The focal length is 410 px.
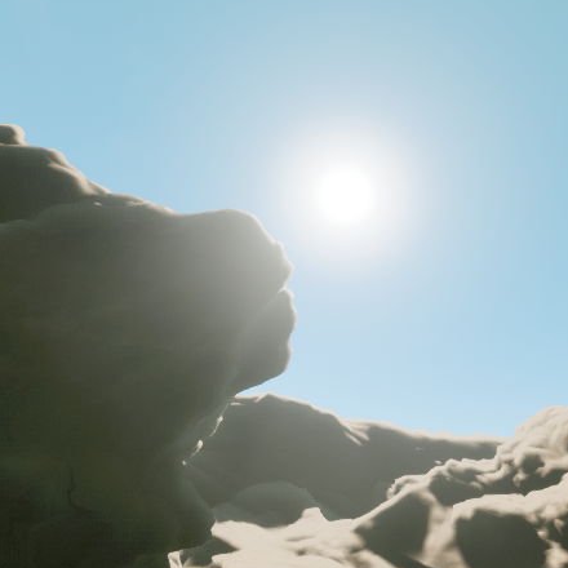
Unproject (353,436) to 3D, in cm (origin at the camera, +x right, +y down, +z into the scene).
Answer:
(1000, 2226, 5759)

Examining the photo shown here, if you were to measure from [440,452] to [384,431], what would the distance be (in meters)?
10.1

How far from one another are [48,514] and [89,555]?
188 cm

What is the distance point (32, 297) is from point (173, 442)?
8214 millimetres

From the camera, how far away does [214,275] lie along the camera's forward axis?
20.2 m

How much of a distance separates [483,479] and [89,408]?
1331 inches

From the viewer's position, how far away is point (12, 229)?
58.3 ft

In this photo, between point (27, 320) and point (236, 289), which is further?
point (236, 289)

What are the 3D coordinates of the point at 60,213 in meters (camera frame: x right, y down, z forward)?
(-10.08, -3.07, 19.63)

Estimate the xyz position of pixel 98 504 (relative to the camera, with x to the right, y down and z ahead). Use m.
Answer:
(-6.11, 7.34, 13.56)

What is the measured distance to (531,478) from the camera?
102 feet

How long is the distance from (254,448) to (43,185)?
133 ft

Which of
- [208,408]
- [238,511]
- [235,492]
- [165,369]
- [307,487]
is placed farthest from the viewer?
[307,487]

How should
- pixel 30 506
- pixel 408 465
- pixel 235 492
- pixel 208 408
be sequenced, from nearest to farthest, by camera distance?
pixel 30 506
pixel 208 408
pixel 235 492
pixel 408 465

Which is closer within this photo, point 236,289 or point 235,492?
point 236,289

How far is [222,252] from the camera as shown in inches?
863

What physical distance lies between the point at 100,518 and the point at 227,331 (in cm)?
960

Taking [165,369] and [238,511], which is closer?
[165,369]

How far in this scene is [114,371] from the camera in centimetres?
1730

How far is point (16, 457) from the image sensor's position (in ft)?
43.8

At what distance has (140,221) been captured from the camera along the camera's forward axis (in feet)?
71.6

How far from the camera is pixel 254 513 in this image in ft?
125

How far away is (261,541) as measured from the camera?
98.2 ft
